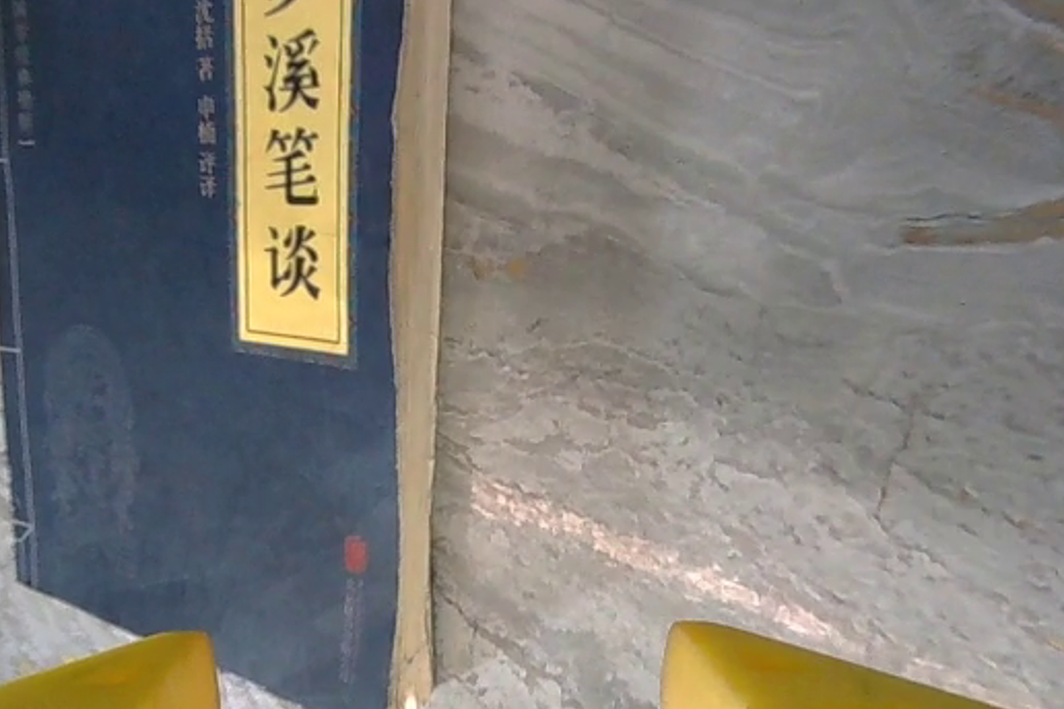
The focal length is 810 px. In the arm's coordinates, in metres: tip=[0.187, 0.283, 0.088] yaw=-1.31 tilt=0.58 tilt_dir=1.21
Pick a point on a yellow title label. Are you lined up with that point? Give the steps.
Yellow title label: at (293, 116)
Going straight down, the gripper lands at: (611, 508)
Error right in the picture ~ -0.058 m
Error up in the picture ~ 0.077 m
Picture right, in the arm's axes = (cos(yaw), sin(yaw)) = (cos(-1.31), sin(-1.31)) = (0.258, -0.966)
Picture up, in the arm's axes = (-sin(yaw), cos(yaw)) = (0.966, 0.258)
Move = error right * picture right + error up * picture up = -0.058 * (0.258, -0.966) + 0.077 * (0.966, 0.258) = (0.059, 0.076) m
New position = tip + move = (0.187, 0.283) + (0.059, 0.076) = (0.246, 0.359) m
Distance to move = sqrt(0.059**2 + 0.076**2) = 0.096 m
Lined up (within 0.02 m)? 0.096 >= 0.02, so no
